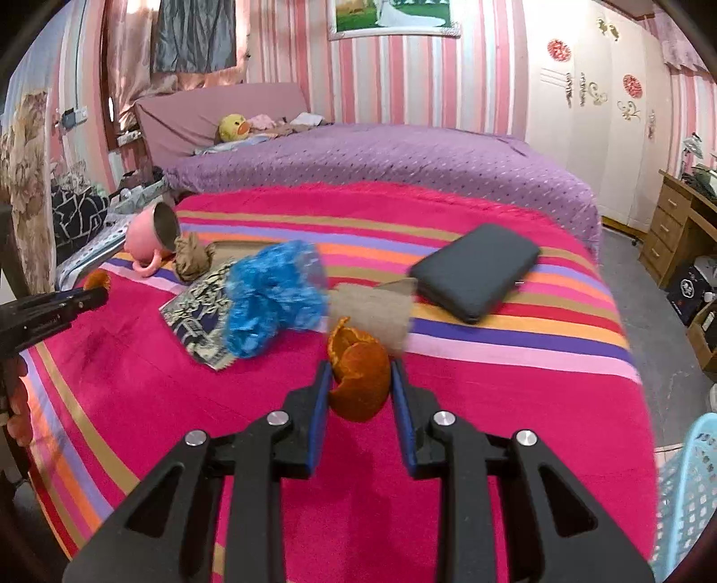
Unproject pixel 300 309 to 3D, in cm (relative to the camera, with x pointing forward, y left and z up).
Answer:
(19.1, 4.2, -1.1)

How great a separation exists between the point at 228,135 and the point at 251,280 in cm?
192.9

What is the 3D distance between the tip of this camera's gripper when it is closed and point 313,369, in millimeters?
60

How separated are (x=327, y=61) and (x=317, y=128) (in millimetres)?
1011

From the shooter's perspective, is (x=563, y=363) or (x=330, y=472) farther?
(x=563, y=363)

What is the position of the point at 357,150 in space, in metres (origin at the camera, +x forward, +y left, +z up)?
(0.972, 0.006, 0.561)

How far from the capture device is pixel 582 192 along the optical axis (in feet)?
2.231

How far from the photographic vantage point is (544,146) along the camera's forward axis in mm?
1577

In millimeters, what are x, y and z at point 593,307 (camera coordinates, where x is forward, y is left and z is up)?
(201, -233, -13)

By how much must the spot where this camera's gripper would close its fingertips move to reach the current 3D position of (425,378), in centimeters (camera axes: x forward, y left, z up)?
(4.0, -4.2, -1.8)

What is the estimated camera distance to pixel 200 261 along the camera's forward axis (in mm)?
244

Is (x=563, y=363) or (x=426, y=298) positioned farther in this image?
(x=426, y=298)

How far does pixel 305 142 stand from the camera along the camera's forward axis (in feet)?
4.219

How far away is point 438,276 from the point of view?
0.753ft

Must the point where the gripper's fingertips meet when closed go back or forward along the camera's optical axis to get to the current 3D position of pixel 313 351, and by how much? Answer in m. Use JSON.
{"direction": "forward", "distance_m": 0.062}

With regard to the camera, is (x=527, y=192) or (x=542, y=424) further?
(x=527, y=192)

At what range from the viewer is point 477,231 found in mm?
282

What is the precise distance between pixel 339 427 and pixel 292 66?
345.1 cm

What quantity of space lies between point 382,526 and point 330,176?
40.08 inches

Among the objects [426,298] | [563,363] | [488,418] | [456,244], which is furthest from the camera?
[456,244]

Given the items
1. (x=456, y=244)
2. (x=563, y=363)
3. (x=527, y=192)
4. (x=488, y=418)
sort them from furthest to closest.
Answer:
(x=527, y=192), (x=456, y=244), (x=563, y=363), (x=488, y=418)

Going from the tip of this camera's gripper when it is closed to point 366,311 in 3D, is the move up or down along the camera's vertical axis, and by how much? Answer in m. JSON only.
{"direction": "up", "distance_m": 0.026}

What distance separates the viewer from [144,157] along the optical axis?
1.089 metres

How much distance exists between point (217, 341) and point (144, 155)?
5.563 feet

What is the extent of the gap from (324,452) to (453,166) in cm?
92.1

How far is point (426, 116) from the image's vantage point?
7.509 feet

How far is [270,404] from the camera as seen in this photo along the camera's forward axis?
15.7cm
